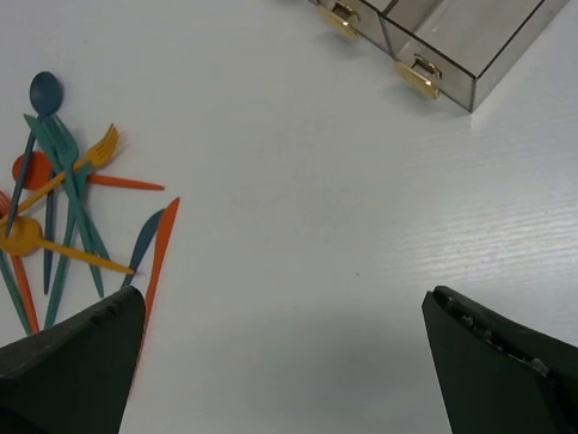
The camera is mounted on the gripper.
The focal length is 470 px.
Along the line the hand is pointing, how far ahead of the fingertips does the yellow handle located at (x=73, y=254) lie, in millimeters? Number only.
192
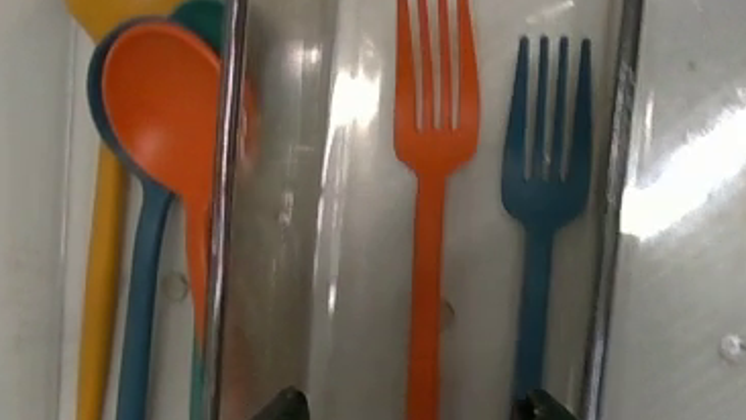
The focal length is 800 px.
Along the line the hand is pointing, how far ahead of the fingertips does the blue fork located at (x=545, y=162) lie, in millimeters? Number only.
84
